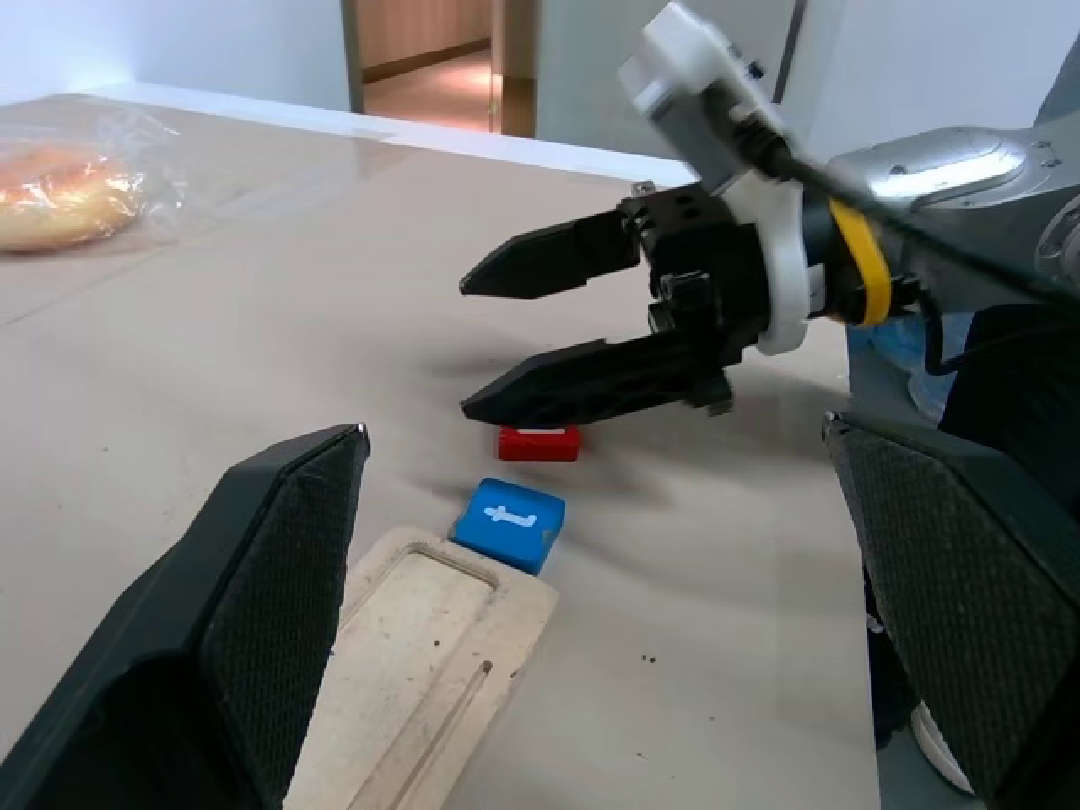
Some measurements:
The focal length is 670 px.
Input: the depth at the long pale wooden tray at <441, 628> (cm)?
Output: 18.4 cm.
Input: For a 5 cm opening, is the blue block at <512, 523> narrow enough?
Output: Yes.
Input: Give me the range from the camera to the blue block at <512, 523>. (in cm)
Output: 21.1 cm.
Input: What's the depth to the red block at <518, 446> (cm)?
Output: 24.1 cm.
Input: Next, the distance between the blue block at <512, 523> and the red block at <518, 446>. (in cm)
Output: 3.8 cm.
